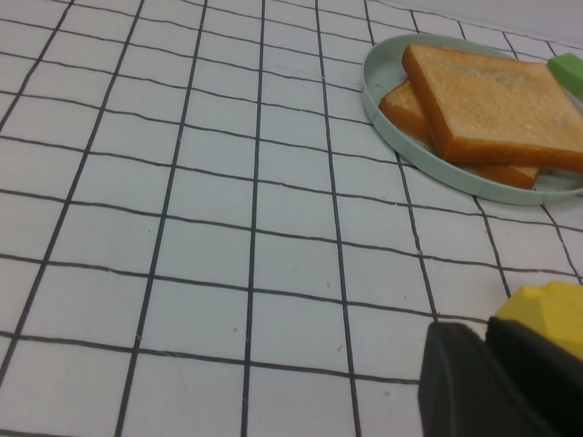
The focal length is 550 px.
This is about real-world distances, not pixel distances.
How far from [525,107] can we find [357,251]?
17.6cm

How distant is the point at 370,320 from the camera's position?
0.864 ft

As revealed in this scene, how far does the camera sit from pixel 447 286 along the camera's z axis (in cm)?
29.2

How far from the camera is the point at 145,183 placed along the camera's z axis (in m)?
0.29

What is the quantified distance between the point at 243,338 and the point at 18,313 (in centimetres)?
9.3

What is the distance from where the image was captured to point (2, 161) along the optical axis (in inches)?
10.66

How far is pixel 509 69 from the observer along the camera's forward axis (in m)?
0.41

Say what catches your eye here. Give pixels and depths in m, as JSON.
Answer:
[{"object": "yellow block", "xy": [559, 319], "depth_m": 0.248}]

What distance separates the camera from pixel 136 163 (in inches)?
11.61

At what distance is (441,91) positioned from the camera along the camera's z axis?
36.5 centimetres

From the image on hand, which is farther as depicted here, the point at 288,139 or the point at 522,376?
the point at 288,139

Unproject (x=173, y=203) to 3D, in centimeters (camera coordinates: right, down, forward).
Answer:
(-6.1, -0.8, 28.1)

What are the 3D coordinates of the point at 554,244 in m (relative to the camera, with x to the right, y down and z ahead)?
(0.158, 0.016, 0.341)

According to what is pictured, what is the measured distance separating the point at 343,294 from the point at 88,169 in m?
0.15

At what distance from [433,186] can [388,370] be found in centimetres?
14.2

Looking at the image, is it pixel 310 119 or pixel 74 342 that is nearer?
pixel 74 342

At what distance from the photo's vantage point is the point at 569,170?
0.36m
